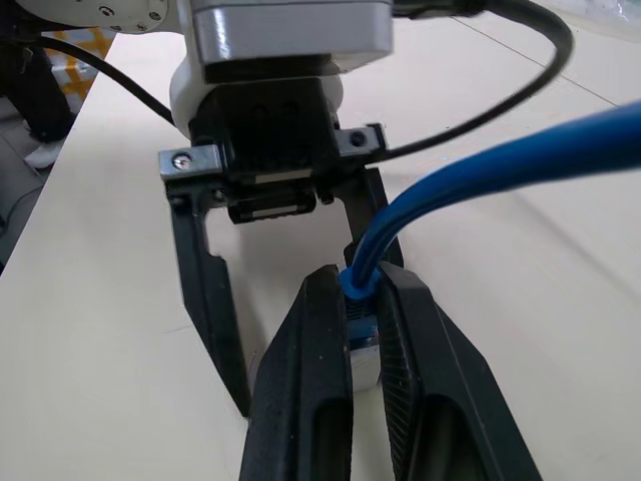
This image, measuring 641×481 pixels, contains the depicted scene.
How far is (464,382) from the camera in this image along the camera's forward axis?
62 millimetres

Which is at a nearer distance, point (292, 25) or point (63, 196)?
point (292, 25)

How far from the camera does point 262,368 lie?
67 mm

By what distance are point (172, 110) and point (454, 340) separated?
11.5cm

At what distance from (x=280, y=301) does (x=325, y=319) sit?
0.10m

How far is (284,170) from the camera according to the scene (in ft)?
0.39

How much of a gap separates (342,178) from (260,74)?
0.06 meters

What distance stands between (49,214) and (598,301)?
27.6 cm

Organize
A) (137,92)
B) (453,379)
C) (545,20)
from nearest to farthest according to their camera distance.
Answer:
1. (453,379)
2. (545,20)
3. (137,92)

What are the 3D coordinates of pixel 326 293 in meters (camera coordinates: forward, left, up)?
(0.078, -0.002, -0.011)

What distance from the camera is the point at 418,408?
0.06m

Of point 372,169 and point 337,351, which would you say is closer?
point 337,351

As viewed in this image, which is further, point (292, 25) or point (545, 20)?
point (545, 20)

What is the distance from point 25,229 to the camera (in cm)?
20.8

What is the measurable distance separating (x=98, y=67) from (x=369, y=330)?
0.643ft

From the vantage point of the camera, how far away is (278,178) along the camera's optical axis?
12.5cm

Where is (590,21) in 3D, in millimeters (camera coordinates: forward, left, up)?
(409, -288, 228)

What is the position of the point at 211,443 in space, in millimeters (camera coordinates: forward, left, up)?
(126, 33, -65)

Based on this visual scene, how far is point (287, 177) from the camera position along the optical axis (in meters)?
0.13

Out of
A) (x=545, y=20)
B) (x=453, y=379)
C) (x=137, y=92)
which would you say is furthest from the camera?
(x=137, y=92)

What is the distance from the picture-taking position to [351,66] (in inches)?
3.95

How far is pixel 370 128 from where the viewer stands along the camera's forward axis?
13.0 centimetres

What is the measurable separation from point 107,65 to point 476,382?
0.22m
